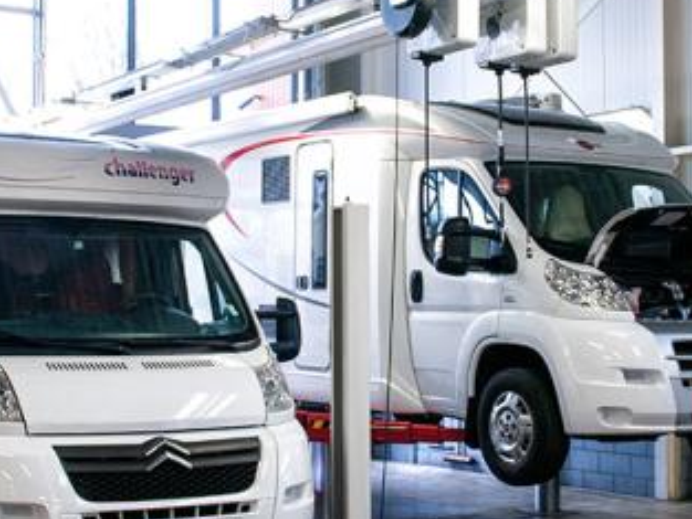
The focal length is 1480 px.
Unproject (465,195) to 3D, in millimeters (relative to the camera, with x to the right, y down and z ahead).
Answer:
(722, -387, 8922)

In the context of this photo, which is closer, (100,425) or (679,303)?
(100,425)

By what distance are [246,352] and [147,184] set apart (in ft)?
3.32

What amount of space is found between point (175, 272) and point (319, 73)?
11.0 m

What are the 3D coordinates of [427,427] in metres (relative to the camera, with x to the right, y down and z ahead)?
(0.50, 1.03, 9.04)

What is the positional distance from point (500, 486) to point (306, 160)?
4.95m

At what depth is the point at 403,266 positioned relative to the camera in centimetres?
926

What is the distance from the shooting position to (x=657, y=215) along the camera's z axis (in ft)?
26.6

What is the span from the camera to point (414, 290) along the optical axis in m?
9.17

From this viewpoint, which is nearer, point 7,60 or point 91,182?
point 91,182

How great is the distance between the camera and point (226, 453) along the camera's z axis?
21.3 ft

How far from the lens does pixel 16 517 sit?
606cm

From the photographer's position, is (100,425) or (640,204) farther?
(640,204)

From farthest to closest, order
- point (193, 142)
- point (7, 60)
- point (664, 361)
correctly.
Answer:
point (7, 60) > point (193, 142) > point (664, 361)

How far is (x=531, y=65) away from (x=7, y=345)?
3646 millimetres

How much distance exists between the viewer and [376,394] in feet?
31.1

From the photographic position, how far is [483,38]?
8.67 m

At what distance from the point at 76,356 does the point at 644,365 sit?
10.4ft

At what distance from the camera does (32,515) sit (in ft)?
19.9

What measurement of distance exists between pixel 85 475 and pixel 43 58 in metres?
11.7

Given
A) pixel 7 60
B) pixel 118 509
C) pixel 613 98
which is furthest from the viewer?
pixel 7 60

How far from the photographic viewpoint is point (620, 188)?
30.6 ft

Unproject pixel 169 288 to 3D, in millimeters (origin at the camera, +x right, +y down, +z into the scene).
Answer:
(-868, 141, 7295)
